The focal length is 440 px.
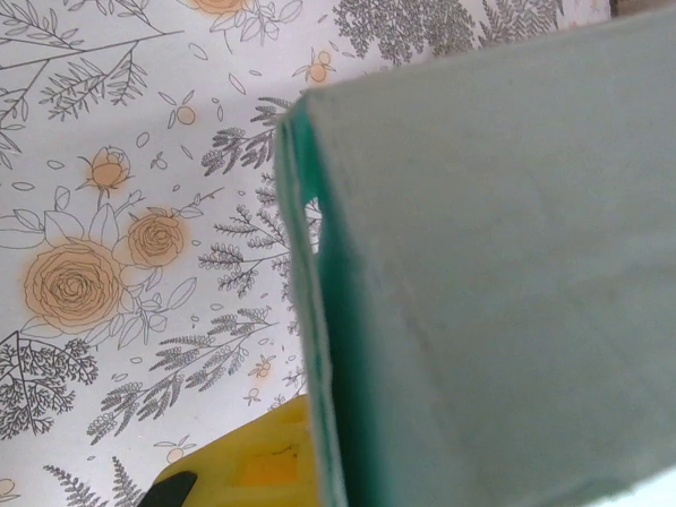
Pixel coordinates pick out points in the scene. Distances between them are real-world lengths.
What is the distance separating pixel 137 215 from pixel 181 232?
0.076ft

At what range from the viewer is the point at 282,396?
270 mm

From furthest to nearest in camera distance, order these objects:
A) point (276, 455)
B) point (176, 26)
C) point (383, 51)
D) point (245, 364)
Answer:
1. point (383, 51)
2. point (245, 364)
3. point (176, 26)
4. point (276, 455)

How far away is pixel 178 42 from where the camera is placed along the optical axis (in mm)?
221

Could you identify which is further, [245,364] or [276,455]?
[245,364]

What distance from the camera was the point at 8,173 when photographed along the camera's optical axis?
0.599ft

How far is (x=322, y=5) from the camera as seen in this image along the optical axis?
0.888 ft

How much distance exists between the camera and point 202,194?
0.764 feet

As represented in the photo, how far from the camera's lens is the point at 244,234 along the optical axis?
0.816 feet

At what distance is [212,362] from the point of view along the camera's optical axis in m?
0.242

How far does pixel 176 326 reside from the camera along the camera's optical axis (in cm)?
22.9

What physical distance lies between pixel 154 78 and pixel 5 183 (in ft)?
0.269

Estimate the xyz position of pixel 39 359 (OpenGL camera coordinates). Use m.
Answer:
(-0.133, -0.047, -0.193)

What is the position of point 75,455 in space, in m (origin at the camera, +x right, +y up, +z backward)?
(-0.124, -0.095, -0.203)

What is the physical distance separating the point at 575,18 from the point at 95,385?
537 millimetres

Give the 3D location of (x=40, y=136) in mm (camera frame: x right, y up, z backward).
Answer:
(-129, 51, -188)

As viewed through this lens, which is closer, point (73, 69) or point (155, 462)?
point (73, 69)

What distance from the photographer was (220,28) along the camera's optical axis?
0.765 ft

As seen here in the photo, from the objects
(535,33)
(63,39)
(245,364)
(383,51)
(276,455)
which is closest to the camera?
(276,455)

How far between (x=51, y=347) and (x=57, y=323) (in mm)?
11

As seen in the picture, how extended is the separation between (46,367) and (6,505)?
0.199ft

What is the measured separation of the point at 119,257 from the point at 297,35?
16.2cm

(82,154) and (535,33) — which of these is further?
(535,33)
